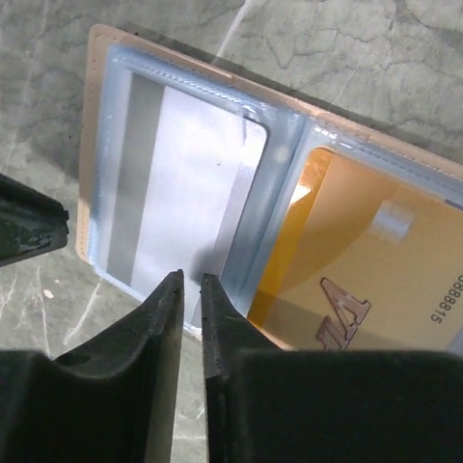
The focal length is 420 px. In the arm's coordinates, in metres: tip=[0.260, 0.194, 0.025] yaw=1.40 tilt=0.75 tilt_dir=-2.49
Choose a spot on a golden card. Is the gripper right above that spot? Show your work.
Golden card: at (389, 260)
Spot straight below the gripper: (213, 266)
Error right in the image ~ 0.061 m
Error up in the image ~ 0.022 m
Image right, in the arm's axes = (cos(yaw), sin(yaw)) = (cos(1.40), sin(1.40)) = (0.170, 0.985)
Image up, in the arm's axes = (-sin(yaw), cos(yaw)) = (-0.985, 0.170)
Move = error right * image right + error up * image up = 0.061 * (0.170, 0.985) + 0.022 * (-0.985, 0.170) = (-0.011, 0.064) m
Target = tip + move = (0.260, 0.194) + (-0.011, 0.064) = (0.249, 0.258) m
Length of the move = sqrt((-0.011)**2 + 0.064**2) = 0.065 m
Lined up (within 0.02 m)? 0.065 >= 0.02, so no
